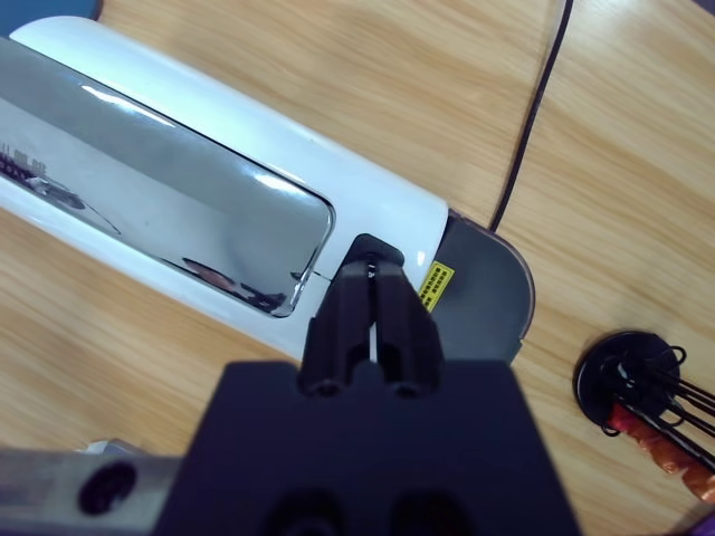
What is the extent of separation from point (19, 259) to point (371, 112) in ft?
1.374

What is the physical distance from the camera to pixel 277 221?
122 millimetres

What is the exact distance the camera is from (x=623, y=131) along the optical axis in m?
0.320

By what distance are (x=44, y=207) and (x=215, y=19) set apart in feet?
0.970

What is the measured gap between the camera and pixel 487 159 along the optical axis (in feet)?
1.076

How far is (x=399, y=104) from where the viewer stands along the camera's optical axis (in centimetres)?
32.4

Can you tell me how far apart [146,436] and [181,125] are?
40.2 cm

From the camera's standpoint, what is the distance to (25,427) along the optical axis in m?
0.390

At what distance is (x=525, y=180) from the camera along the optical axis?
33.0 cm

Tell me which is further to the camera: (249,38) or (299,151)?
(249,38)

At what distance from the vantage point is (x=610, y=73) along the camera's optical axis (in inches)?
12.29

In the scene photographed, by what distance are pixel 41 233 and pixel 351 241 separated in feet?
1.378

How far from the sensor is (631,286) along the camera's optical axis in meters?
0.341

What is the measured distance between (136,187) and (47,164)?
0.120 feet

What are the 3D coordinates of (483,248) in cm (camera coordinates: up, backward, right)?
(1.9, -17.3, 6.1)

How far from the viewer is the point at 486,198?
33.3 centimetres

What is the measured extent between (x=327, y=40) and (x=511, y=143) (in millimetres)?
203

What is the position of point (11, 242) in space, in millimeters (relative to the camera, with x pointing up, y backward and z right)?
(46, -357, -396)

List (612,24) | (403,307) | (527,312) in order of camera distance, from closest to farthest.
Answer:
1. (403,307)
2. (527,312)
3. (612,24)

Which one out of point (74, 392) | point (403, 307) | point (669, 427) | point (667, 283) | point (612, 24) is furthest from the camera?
point (74, 392)

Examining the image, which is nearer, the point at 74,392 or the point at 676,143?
the point at 676,143

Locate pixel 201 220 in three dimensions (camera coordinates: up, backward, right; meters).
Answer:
(0.023, -0.122, -0.061)

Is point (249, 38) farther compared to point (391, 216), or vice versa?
point (249, 38)
